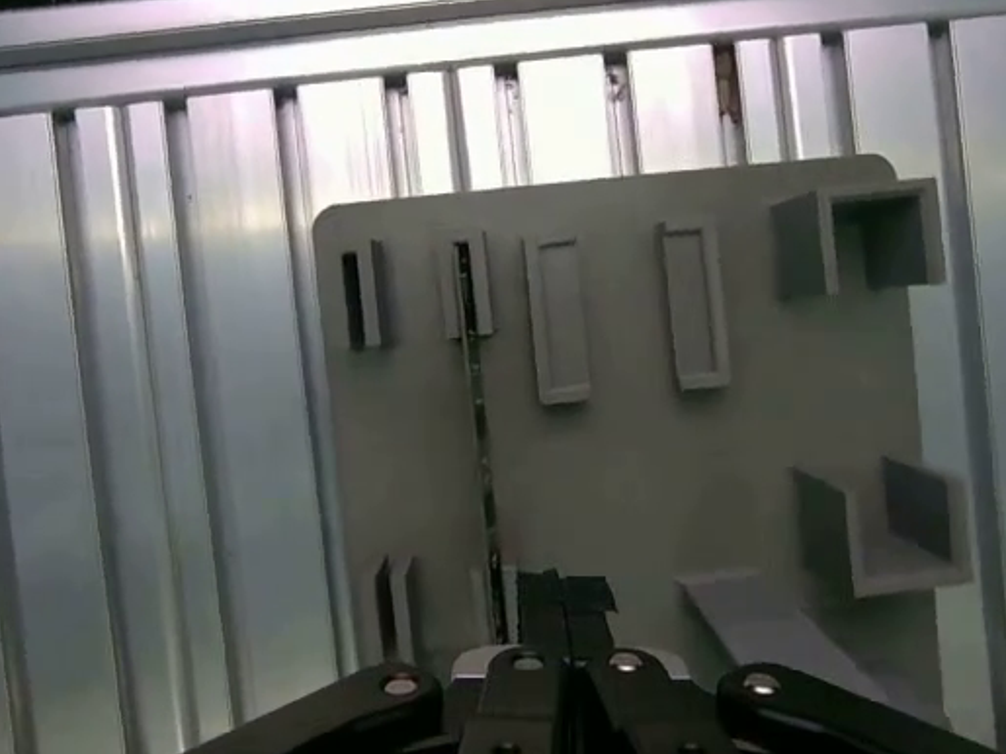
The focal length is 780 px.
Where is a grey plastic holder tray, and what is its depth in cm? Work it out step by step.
Pixel: (665, 391)
Opposite edges: (338, 477), (916, 427)
Apparent size = √((916 - 338)² + (477 - 427)²) = 580 px
Physical size ≈ 20.6 cm
Depth = focal length · physical size / apparent size = 780 · 20.6 / 580 = 27.7 cm
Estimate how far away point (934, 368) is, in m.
0.28
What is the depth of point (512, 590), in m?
0.26
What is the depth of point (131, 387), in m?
0.28
